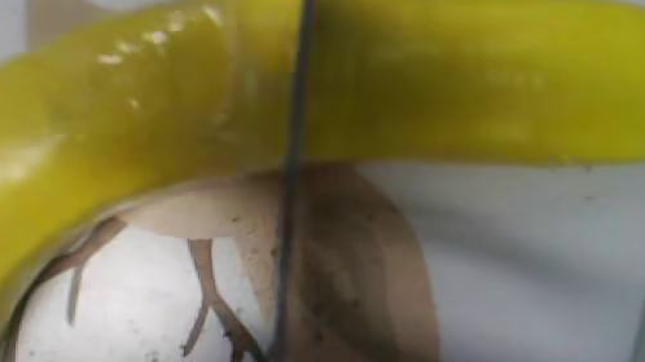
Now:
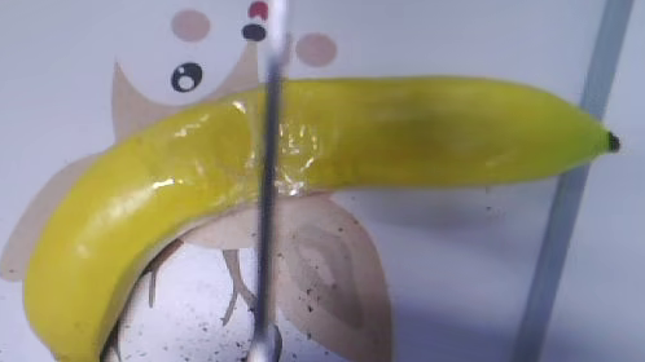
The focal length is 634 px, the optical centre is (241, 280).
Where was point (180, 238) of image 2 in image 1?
[119, 218]
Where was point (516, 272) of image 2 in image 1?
[621, 294]
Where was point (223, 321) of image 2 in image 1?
[183, 350]
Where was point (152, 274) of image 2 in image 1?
[74, 271]
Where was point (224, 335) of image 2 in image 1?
out of view
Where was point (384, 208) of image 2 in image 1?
[437, 189]
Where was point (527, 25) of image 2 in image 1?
out of view
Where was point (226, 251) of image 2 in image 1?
[193, 241]
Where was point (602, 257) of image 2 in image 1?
out of view
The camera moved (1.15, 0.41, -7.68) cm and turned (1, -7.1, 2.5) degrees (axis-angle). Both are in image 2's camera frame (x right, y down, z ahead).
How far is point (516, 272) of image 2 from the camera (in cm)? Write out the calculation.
Match in image 1: (621, 294)
Lens distortion: small
Corrected for the turn = (621, 294) rotated by (-1, 7.1, -2.5) degrees = (738, 287)
Parallax in x = 738 - 516 = 222 px
Pixels from centre = 738 - 241 = 497 px
Depth = (focal length × move right - pixels from centre × move ahead) / parallax = (634 × 1.15 - 497 × (-7.68)) / 222 = (729.1 - (-3816.96)) / 222 = 4546.06 / 222 = 20.5 cm
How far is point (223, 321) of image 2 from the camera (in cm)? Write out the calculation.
Match in image 1: (183, 350)
Lens distortion: small
Corrected for the turn = (183, 350) rotated by (-1, 7.1, -2.5) degrees = (265, 362)
Parallax in x = 265 - 223 = 42 px
Pixels from centre = 265 - 241 = 24 px
Depth = (focal length × move right - pixels from centre × move ahead) / parallax = (634 × 1.15 - 24 × (-7.68)) / 42 = (729.1 - (-184.32)) / 42 = 913.42 / 42 = 21.7 cm
